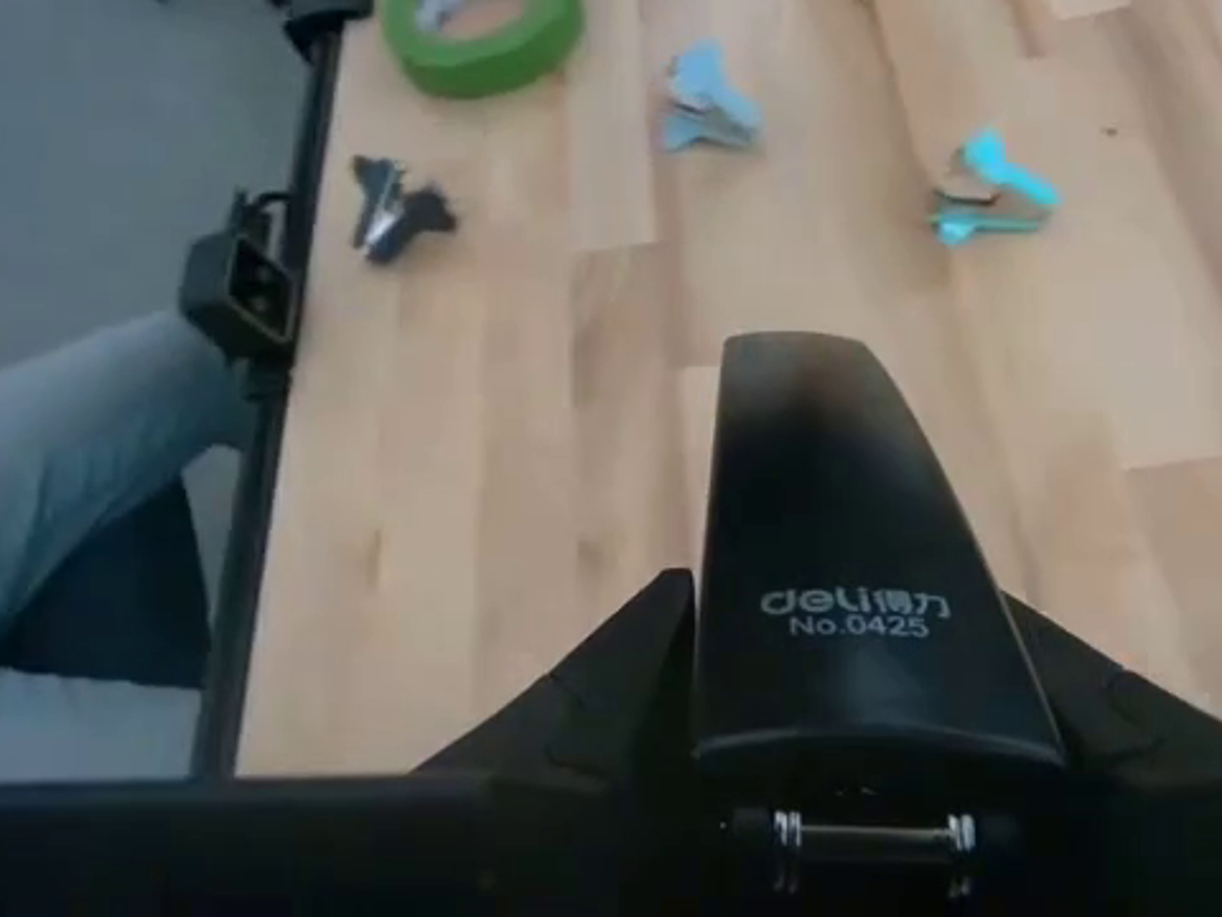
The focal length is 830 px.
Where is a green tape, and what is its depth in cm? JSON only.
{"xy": [482, 64], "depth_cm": 47.7}
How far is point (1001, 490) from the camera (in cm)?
34.3
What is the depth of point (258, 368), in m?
0.424
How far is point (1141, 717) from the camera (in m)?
0.067
